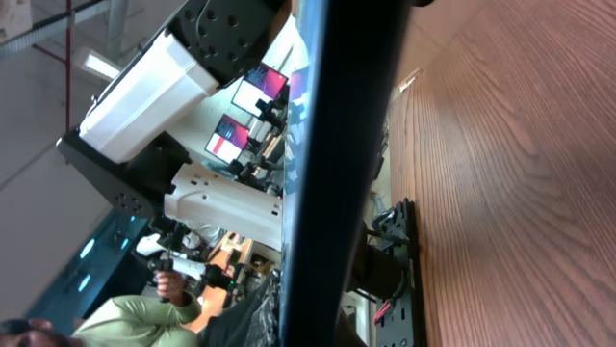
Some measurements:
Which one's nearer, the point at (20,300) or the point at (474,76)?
The point at (474,76)

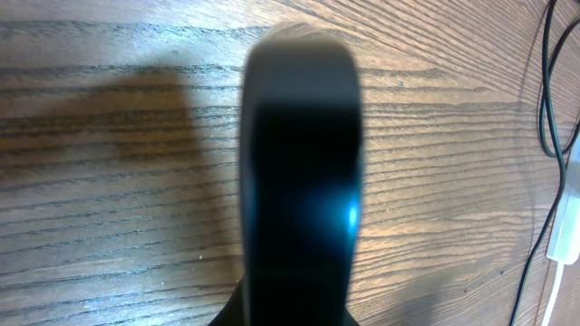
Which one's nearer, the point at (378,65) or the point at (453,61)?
The point at (378,65)

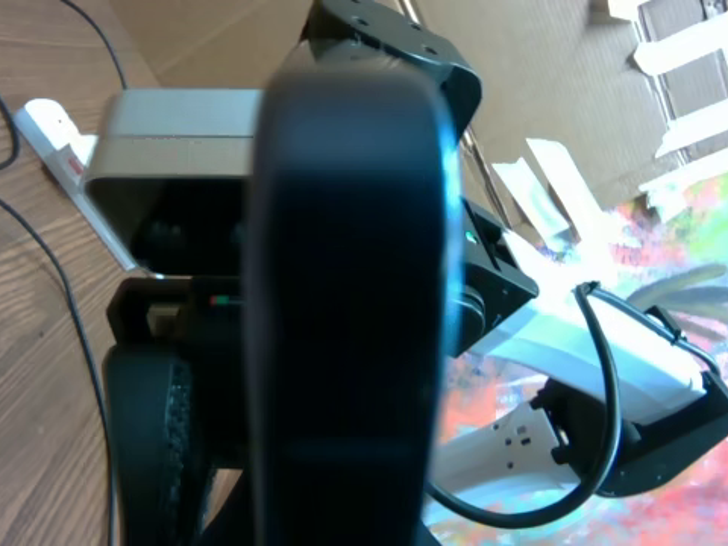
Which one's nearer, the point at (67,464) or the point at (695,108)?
The point at (67,464)

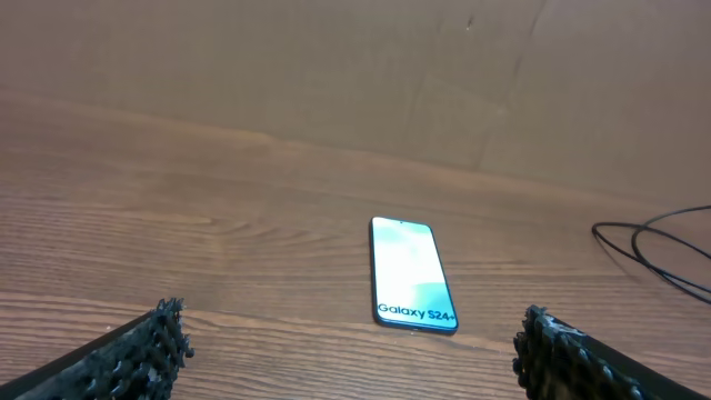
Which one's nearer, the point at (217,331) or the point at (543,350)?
The point at (543,350)

